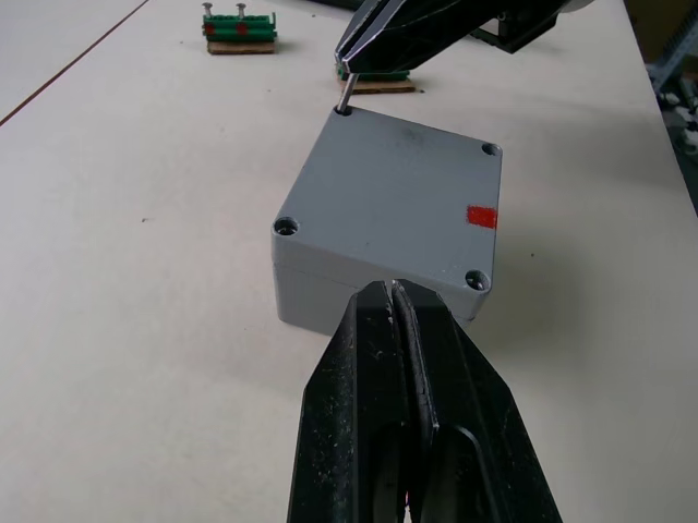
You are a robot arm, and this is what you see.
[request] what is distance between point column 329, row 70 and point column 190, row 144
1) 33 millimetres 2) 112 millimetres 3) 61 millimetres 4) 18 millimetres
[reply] 2) 112 millimetres
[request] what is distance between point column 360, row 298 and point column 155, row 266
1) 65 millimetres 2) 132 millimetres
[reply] 2) 132 millimetres
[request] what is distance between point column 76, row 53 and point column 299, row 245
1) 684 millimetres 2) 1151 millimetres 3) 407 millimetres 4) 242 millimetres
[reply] 4) 242 millimetres
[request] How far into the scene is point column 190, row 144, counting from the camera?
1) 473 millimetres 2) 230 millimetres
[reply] 2) 230 millimetres
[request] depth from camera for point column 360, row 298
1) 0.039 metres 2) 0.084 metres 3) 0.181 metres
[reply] 2) 0.084 metres
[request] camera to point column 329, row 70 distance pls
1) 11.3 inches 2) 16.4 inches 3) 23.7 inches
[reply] 1) 11.3 inches
